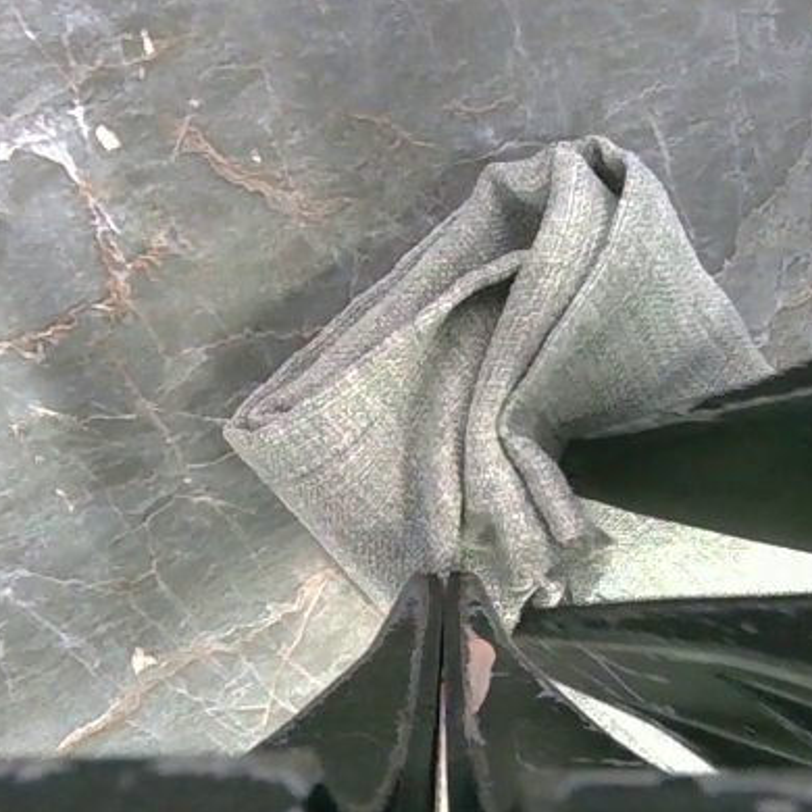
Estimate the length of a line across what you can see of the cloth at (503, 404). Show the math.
True size ≈ 8.1 cm
Edge pixels: (340, 561), (683, 233)
Apparent size = √((683 − 340)² + (561 − 233)²) = 475 px
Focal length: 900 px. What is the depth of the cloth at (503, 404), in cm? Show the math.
Depth = focal length × true size / apparent size = 900 × 8.1 / 475 = 15.3 cm
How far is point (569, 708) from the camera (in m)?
0.091
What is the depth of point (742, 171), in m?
0.190
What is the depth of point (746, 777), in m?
0.034
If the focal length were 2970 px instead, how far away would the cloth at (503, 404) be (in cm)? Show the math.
Depth = focal length × true size / apparent size = 2970 × 8.1 / 475 = 50.6 cm
